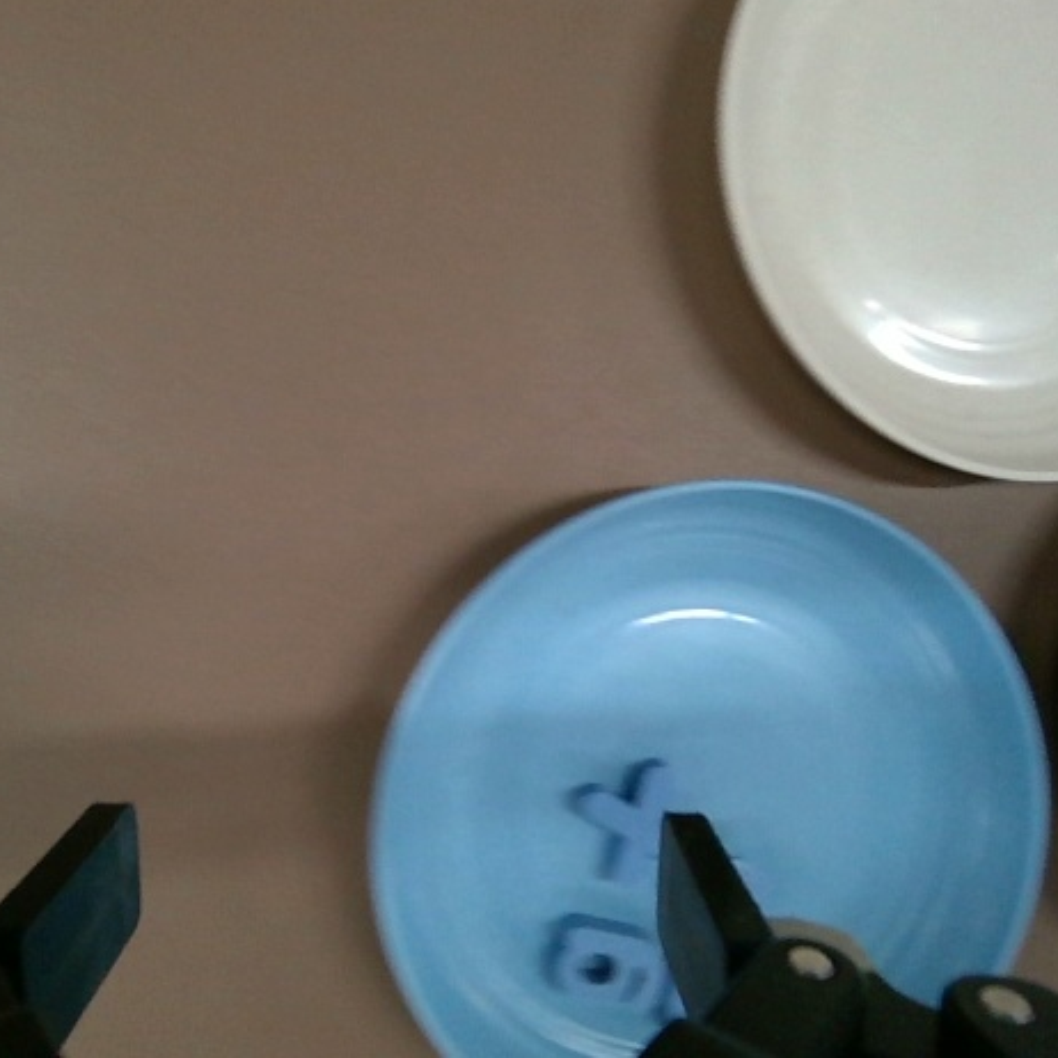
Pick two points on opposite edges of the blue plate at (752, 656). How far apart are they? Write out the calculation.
True size ≈ 19.2 cm
Edges: (374, 820), (1032, 702)
Size in the image = √((1032 - 374)² + (820 - 702)²) = 668 px
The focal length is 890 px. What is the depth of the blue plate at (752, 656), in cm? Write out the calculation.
Distance from the camera = focal length × true size / size in the image = 890 × 19.2 / 668 = 25.6 cm
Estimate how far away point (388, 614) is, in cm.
25.9
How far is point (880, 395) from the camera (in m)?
0.26
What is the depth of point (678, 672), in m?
0.27
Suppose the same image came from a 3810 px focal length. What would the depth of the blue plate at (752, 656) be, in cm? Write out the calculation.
Distance from the camera = focal length × true size / size in the image = 3810 × 19.2 / 668 = 109.5 cm
